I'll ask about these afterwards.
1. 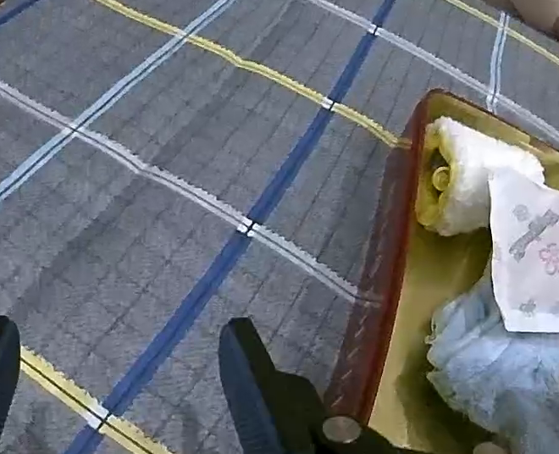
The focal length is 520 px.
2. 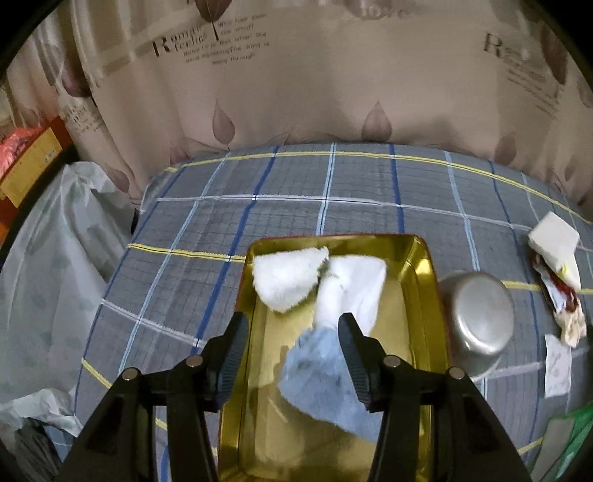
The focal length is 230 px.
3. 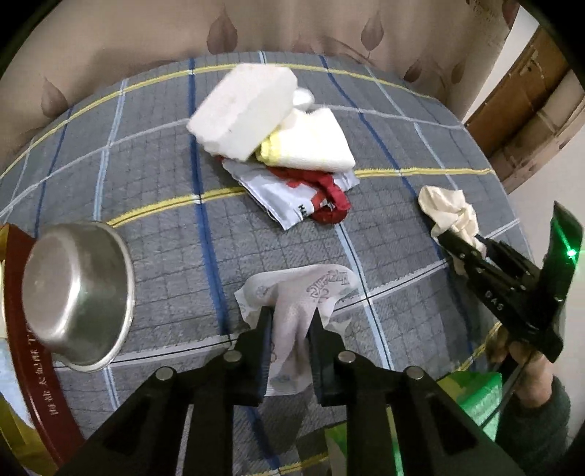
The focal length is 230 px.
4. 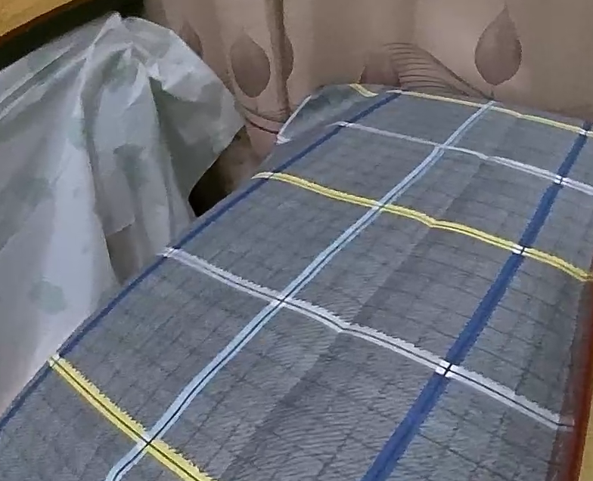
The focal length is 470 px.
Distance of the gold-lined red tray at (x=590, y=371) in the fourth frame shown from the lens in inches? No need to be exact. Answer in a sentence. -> I'd estimate 6 inches.
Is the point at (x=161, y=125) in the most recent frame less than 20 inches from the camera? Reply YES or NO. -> NO
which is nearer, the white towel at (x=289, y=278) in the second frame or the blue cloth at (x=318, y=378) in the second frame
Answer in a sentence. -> Pretty sure it's the blue cloth.
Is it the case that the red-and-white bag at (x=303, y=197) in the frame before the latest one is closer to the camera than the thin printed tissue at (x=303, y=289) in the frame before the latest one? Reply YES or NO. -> NO
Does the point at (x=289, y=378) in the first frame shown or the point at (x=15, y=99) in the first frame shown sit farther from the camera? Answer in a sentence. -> That's the point at (x=15, y=99) in the first frame shown.
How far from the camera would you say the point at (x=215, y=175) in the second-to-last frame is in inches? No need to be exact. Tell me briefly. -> Close to 7 inches.
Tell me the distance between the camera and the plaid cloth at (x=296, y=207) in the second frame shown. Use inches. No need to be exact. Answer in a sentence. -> It's roughly 12 inches from the lens.
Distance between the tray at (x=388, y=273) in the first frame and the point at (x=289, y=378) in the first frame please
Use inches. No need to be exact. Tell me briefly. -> Somewhere around 5 inches.
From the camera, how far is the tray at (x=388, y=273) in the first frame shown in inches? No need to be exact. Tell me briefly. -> 8 inches or so.
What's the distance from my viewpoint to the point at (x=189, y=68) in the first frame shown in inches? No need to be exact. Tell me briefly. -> Maybe 12 inches.
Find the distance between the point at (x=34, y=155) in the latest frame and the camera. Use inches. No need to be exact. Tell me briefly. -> Somewhere near 23 inches.
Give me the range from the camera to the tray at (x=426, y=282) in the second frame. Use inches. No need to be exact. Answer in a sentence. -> The depth is 7 inches.
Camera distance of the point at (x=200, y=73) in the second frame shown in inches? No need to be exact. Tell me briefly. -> 11 inches or so.
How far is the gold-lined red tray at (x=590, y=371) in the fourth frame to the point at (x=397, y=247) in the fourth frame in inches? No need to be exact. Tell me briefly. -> Estimated: 6 inches.
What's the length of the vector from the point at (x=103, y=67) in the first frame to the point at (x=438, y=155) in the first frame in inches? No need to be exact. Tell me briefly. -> Roughly 8 inches.
